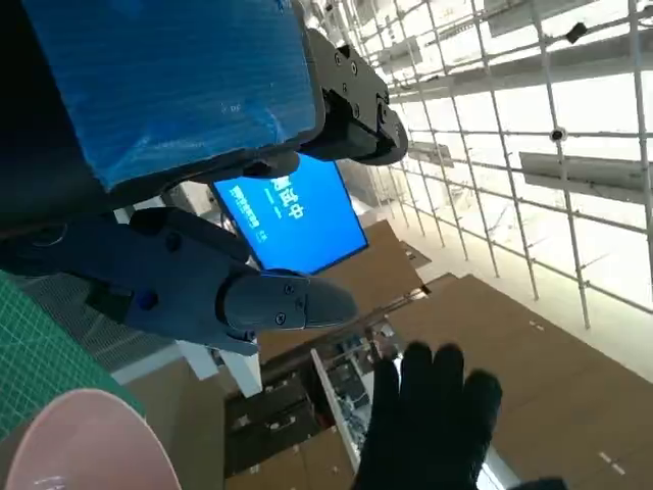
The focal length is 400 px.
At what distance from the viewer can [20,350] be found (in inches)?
14.63

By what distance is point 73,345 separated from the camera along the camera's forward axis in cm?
45.8

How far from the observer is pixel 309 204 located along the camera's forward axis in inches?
47.36

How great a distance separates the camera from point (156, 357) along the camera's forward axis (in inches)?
46.00

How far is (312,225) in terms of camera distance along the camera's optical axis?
48.36 inches

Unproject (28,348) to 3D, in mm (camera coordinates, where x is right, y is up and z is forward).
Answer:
(-286, -97, 382)

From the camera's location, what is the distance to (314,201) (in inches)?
47.47

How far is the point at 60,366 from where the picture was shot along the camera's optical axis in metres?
0.416

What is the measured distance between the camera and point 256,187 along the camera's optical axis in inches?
45.01

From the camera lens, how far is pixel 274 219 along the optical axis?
1190 millimetres

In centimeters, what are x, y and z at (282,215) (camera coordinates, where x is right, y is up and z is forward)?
(-12.8, 9.4, 119.2)
